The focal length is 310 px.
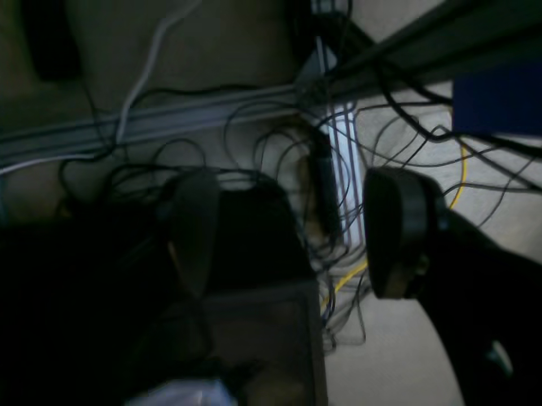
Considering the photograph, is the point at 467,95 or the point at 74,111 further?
the point at 74,111

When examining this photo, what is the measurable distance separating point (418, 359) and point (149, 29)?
1242mm

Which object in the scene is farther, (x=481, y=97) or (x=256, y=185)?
(x=256, y=185)

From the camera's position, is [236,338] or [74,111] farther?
[74,111]

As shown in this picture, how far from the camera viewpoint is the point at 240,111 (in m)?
0.701

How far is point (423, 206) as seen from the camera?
7.4 centimetres

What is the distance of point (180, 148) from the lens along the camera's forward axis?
0.756 metres

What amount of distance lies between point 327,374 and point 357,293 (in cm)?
33.0

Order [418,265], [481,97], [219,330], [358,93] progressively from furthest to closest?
[358,93]
[219,330]
[481,97]
[418,265]

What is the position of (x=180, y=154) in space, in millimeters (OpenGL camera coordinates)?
(-215, 117, -761)

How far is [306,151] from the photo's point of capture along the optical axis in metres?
0.759

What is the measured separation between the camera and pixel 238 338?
0.325 meters

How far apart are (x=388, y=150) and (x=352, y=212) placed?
0.664 feet

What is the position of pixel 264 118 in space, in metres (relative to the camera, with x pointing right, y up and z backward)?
(-0.013, 0.195, -0.710)

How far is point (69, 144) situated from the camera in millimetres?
740

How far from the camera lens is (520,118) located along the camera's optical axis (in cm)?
15.7

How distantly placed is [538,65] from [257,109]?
59.2 centimetres

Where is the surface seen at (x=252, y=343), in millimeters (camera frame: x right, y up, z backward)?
(-19, -149, -328)

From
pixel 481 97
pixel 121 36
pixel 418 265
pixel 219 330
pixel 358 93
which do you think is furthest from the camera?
pixel 121 36

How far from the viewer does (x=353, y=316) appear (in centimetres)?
95.8

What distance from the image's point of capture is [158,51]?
0.703 m

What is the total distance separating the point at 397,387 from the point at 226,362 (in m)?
0.987

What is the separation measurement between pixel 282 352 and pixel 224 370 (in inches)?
2.55
